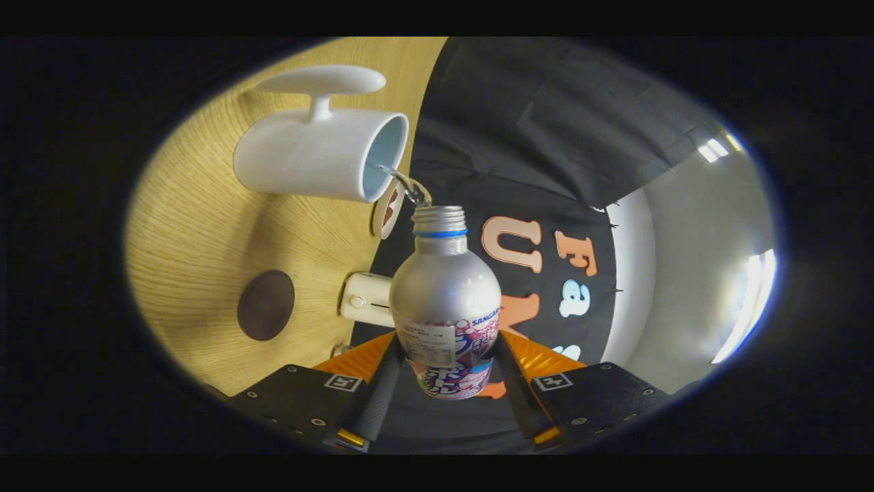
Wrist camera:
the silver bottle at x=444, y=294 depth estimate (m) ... 0.100
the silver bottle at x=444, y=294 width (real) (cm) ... 5.7
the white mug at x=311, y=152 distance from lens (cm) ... 7.5
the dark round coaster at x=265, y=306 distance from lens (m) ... 0.156
